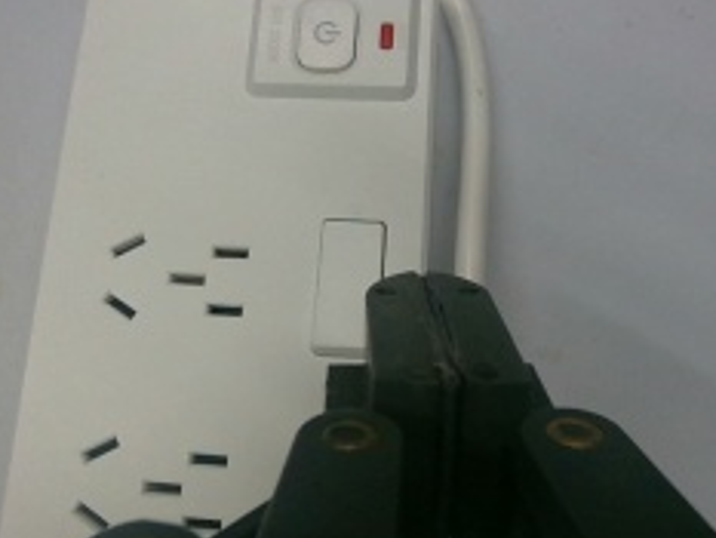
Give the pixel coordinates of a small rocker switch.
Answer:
(351, 287)

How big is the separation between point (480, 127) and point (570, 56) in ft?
0.113

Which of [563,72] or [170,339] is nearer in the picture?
[170,339]

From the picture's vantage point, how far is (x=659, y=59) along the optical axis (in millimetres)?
175

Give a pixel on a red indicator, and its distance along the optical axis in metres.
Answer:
(385, 32), 0.153 metres

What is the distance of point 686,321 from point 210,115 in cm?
12.2

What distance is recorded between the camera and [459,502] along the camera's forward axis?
0.076 metres

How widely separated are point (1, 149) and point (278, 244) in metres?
0.093

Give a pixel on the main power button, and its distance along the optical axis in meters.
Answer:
(324, 38), 0.153 meters

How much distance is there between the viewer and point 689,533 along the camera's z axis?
2.20 inches

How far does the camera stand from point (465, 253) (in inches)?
6.03

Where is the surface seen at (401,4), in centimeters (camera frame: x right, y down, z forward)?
(1.0, -6.0, 15.4)

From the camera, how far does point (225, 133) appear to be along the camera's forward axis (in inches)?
6.00

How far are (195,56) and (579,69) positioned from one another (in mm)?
98

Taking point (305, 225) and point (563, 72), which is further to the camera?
point (563, 72)

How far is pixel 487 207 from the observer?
0.521 feet

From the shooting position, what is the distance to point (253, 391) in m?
0.139

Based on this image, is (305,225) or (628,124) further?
(628,124)

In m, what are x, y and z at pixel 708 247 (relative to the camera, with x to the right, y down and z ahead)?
(0.086, -0.005, 0.162)

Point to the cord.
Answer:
(465, 118)

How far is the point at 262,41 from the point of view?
15.5 centimetres
